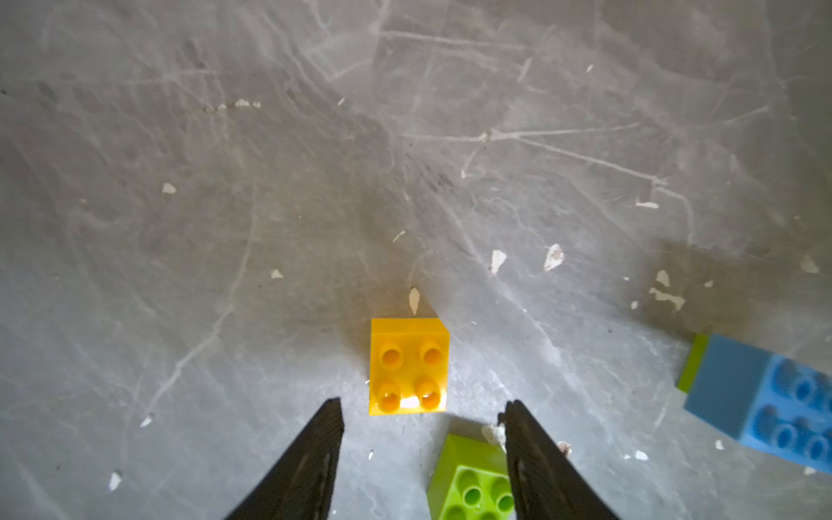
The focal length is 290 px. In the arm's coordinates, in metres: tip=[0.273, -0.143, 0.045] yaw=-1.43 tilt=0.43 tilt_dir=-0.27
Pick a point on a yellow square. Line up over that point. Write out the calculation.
Yellow square: pixel (408, 342)
Spot straight below the gripper: (410, 389)
Gap right in the image ≈ -0.001 m
Gap up in the image ≈ 0.016 m
Image right, in the arm's axes = (cos(yaw), sin(yaw)) = (cos(-1.43), sin(-1.43)) = (0.140, -0.990)
Image up, in the arm's axes = (-sin(yaw), cos(yaw)) = (0.990, 0.140)
Move = gap right × image right + gap up × image up = -0.001 × (0.140, -0.990) + 0.016 × (0.990, 0.140) = (0.016, 0.003) m
Target = tip + move = (0.273, -0.143) + (0.016, 0.003) = (0.289, -0.140) m
Length of the move = √(0.016² + 0.003²) = 0.016 m
Already lined up (within 0.02 m)? 0.016 < 0.02, so yes
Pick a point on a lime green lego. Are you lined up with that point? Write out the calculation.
Lime green lego: pixel (700, 342)
Spot straight below the gripper: (410, 389)
Gap right in the image ≈ 0.164 m
Gap up in the image ≈ -0.002 m
Image right, in the arm's axes = (cos(yaw), sin(yaw)) = (cos(-1.43), sin(-1.43)) = (0.140, -0.990)
Image up, in the arm's axes = (-sin(yaw), cos(yaw)) = (0.990, 0.140)
Move = gap right × image right + gap up × image up = 0.164 × (0.140, -0.990) + (-0.002) × (0.990, 0.140) = (0.021, -0.163) m
Target = tip + move = (0.273, -0.143) + (0.021, -0.163) = (0.294, -0.306) m
Length of the move = √(0.021² + (-0.163)²) = 0.164 m
Lined up (within 0.02 m)? 0.164 ≥ 0.02, so no
